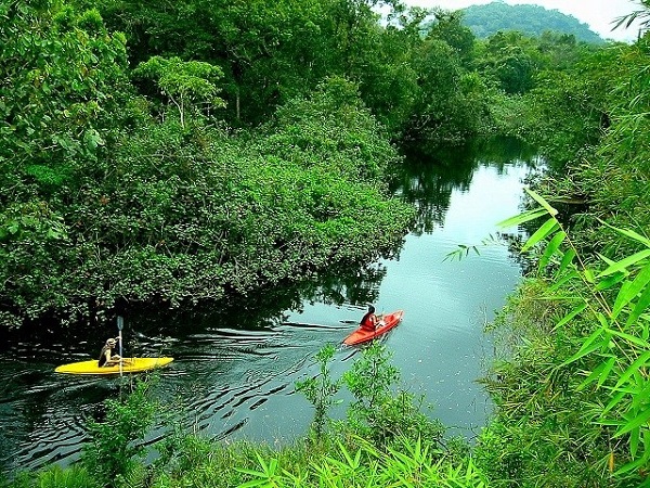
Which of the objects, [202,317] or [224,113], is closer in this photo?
[202,317]

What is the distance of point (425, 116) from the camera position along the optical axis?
37875 millimetres

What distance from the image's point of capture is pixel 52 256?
1109cm

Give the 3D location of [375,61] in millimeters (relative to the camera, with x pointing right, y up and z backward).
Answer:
(2417, 8758, -28078)

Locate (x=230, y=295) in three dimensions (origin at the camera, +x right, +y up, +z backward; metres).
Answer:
(-2.11, -1.15, -13.05)

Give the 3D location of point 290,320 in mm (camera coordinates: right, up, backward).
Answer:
(-722, -1615, -12375)

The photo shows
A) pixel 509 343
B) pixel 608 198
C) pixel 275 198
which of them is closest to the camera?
pixel 608 198

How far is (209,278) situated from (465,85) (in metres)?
32.3

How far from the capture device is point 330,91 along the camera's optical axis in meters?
23.6

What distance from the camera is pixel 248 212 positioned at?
1351 centimetres

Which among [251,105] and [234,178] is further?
[251,105]

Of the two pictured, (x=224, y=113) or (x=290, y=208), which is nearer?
(x=290, y=208)

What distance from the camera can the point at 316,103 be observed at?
22.7 m

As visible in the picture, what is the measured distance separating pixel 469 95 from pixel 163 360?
33270mm

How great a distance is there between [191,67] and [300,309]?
854cm

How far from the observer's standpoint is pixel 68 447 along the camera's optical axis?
7.79 metres

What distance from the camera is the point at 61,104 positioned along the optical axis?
4941 mm

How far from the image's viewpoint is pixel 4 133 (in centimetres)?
436

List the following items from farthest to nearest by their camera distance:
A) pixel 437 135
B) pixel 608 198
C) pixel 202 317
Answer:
1. pixel 437 135
2. pixel 202 317
3. pixel 608 198

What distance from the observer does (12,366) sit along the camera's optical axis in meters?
9.65

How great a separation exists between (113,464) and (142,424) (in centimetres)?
48

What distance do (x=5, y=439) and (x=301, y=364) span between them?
4657 mm

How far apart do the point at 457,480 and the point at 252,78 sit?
887 inches
